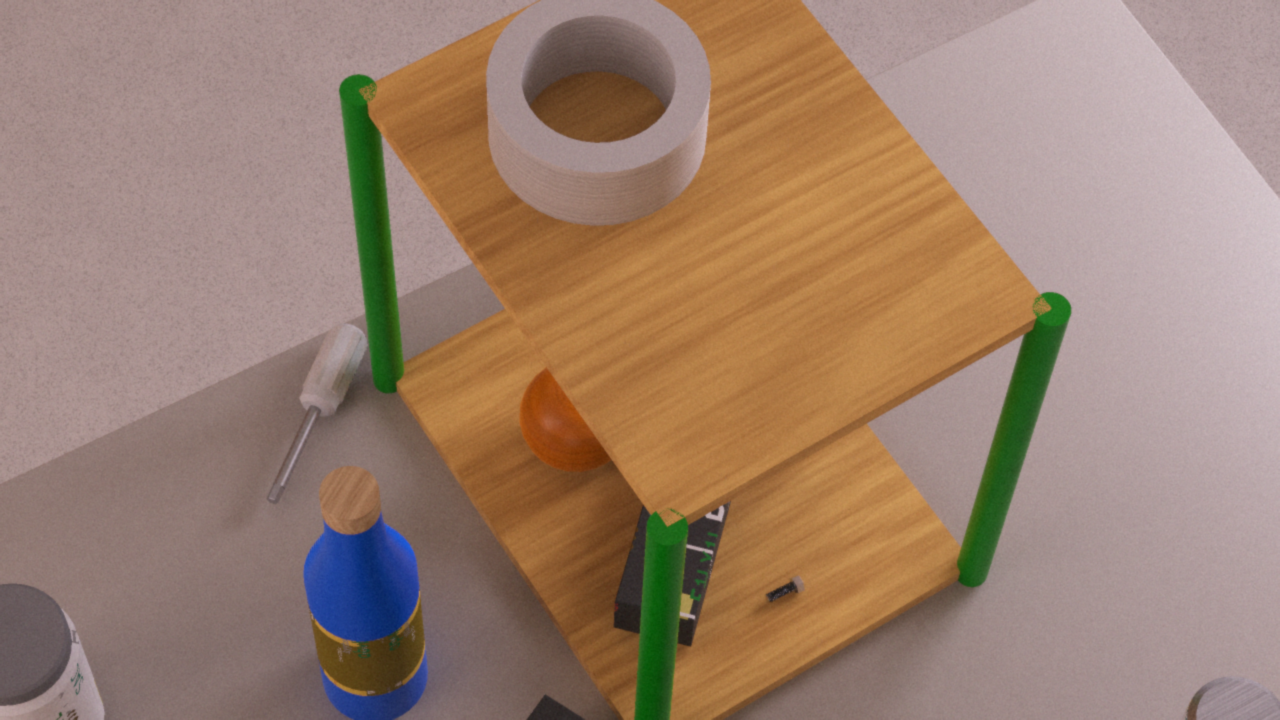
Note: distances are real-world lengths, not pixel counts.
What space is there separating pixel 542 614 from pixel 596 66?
13.89 inches

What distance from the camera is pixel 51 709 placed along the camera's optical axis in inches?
58.28

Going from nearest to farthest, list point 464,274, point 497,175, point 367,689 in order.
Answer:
1. point 497,175
2. point 367,689
3. point 464,274

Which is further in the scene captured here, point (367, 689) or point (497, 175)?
point (367, 689)

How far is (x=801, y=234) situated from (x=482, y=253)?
0.519ft

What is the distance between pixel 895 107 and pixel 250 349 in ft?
3.719

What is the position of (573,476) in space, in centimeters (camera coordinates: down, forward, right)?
(6.9, 164.6, -3.9)

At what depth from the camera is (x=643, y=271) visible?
1.373 metres

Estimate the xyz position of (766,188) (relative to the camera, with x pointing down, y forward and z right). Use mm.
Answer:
(-86, 1399, 63)

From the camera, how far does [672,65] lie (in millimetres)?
1379

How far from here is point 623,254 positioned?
137.8 centimetres

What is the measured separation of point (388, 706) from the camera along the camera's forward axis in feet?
5.125

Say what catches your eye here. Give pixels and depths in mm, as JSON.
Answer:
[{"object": "bottle", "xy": [364, 603], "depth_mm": 1449}]

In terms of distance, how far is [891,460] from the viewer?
1.657 metres

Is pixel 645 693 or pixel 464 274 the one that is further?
pixel 464 274

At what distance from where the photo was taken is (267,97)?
9.586 ft

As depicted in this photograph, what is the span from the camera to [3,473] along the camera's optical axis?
269.9cm

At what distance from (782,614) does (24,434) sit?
4.292ft
